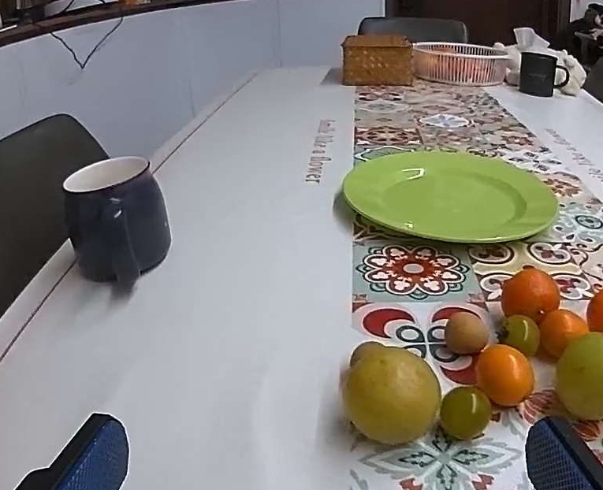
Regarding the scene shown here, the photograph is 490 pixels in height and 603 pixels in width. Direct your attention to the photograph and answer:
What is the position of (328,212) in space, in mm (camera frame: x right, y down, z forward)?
(27, -33, 482)

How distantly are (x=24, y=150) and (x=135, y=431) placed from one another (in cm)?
42.3

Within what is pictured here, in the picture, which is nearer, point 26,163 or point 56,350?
point 56,350

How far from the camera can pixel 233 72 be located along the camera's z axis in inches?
83.22

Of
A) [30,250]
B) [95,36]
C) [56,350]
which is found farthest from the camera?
[95,36]

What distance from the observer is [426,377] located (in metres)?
0.229

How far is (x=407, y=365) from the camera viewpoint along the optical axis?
0.756 ft

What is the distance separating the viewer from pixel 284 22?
198.7cm

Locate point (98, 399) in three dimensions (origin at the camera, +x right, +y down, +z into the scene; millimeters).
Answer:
(-131, 95, 278)

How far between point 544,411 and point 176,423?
0.701ft

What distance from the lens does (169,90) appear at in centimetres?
188.6

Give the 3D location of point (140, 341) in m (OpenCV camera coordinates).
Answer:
(-0.114, 0.067, 0.325)

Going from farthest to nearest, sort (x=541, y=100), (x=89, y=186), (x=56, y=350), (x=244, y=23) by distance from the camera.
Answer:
(x=244, y=23) > (x=541, y=100) > (x=89, y=186) > (x=56, y=350)

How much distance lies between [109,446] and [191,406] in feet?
0.598

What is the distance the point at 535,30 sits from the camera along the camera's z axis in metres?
2.249

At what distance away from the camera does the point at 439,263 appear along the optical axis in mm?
387

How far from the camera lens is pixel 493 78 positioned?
1.049 meters

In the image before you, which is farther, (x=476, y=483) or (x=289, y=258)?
(x=289, y=258)

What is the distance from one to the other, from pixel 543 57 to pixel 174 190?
86.6 centimetres

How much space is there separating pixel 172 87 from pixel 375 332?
6.041 feet

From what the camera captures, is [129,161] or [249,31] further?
[249,31]

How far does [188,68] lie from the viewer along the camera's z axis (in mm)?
2070

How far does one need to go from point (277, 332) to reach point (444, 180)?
0.297 metres
